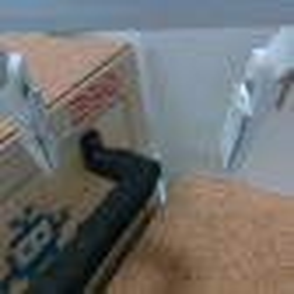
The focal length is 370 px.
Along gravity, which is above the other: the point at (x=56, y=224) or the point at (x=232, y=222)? the point at (x=56, y=224)
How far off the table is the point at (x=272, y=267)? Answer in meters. ~0.000 m
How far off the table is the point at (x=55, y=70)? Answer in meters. ~0.206 m
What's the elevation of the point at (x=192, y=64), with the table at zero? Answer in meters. ~0.158 m
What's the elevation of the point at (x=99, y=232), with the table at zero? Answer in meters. ~0.141 m
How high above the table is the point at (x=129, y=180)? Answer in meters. ~0.144 m
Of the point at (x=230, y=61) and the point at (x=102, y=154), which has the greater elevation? the point at (x=230, y=61)
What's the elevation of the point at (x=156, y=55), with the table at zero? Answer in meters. ~0.163 m
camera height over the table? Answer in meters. ~0.350 m
